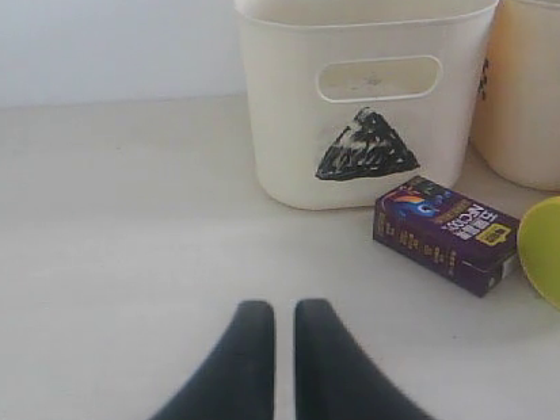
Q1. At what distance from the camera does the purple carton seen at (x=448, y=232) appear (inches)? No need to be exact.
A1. About 16 inches from the camera.

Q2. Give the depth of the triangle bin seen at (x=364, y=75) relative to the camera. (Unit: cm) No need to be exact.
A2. I'd estimate 47 centimeters.

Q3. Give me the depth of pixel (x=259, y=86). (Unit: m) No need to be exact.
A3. I'd estimate 0.44 meters.

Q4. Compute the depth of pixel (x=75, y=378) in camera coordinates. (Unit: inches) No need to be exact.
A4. Estimated at 14 inches.

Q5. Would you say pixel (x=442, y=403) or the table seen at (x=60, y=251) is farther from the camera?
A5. The table seen at (x=60, y=251) is deeper.

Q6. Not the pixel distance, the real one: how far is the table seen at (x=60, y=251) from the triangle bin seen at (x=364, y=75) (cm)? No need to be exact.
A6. Around 24 centimeters, point to point.

